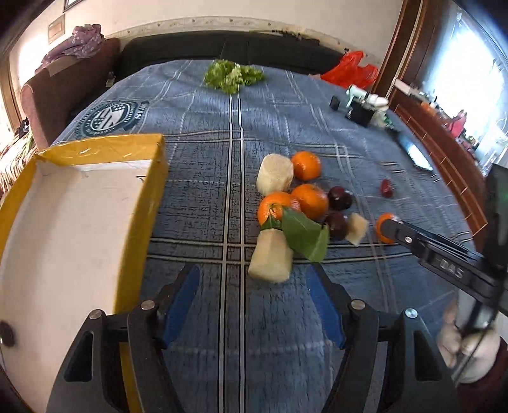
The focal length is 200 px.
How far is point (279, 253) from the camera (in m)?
0.134
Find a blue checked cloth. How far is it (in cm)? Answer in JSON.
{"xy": [206, 197], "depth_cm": 18.4}
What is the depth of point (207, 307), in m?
0.128
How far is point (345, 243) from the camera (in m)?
0.178
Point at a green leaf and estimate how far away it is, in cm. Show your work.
Location: (305, 235)
Opposite edges: (294, 252), (311, 220)
Apparent size = √((311 − 294)² + (252 − 220)²) = 36 px
Physical size ≈ 2.7 cm
Distance from the camera = focal length × physical size / apparent size = 200 × 2.7 / 36 = 15.0 cm
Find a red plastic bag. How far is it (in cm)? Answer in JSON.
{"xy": [349, 68], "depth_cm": 78.5}
